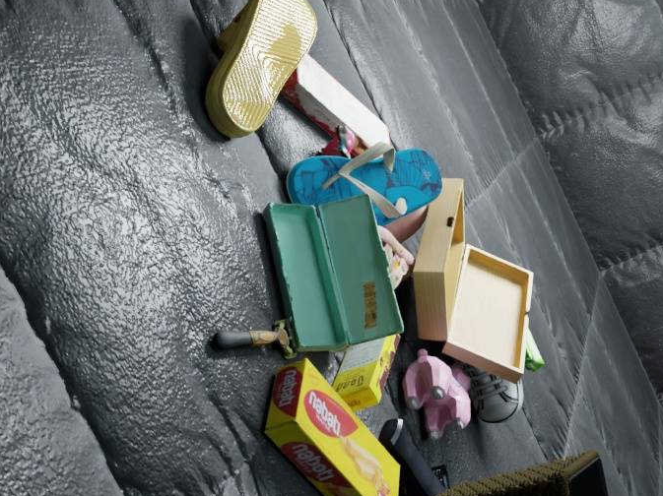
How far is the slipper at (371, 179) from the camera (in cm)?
123.5
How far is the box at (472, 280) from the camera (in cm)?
136.1
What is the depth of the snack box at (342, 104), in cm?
136.7
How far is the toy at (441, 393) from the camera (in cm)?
127.6
